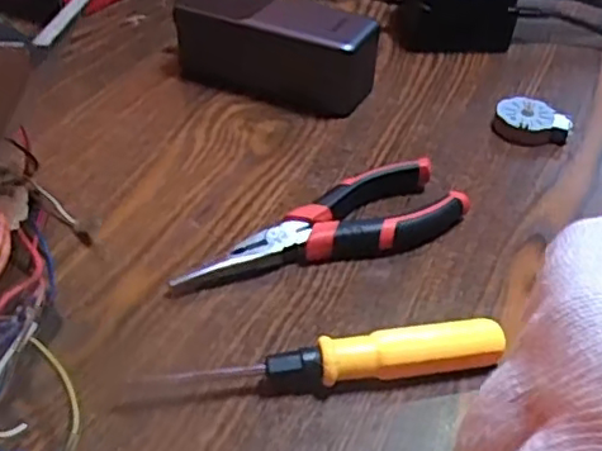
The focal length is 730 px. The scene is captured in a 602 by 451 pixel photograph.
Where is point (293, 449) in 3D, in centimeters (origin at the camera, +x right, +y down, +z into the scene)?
(-0.3, 8.8, 28.8)

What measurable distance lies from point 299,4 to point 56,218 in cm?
20.1

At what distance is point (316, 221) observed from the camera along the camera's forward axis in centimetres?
37.3

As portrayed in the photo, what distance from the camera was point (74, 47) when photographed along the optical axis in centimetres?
52.0

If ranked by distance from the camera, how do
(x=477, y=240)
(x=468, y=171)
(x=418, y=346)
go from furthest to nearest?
(x=468, y=171) → (x=477, y=240) → (x=418, y=346)

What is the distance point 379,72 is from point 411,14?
0.07 meters

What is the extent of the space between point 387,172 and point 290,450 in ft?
0.56

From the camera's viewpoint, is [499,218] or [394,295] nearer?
[394,295]

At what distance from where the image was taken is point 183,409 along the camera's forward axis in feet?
0.98

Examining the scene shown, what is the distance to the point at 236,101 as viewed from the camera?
1.580 feet

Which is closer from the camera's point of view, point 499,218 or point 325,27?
point 499,218

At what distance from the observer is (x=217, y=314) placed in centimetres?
34.2

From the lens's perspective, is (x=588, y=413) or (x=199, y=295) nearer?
(x=588, y=413)

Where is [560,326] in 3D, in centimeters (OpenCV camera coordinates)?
(6.5, 2.5, 18.1)

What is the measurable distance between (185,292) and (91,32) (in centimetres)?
27.3

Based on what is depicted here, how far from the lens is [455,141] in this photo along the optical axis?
45.8 centimetres

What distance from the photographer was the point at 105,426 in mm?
293

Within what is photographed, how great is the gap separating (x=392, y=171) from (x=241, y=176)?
0.09 m

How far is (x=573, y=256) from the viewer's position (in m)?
0.20

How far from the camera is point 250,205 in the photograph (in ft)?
1.31

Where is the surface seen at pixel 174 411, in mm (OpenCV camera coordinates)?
(-51, 75, 299)

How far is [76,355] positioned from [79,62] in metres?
0.26

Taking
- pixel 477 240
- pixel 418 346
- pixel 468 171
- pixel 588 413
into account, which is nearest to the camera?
pixel 588 413
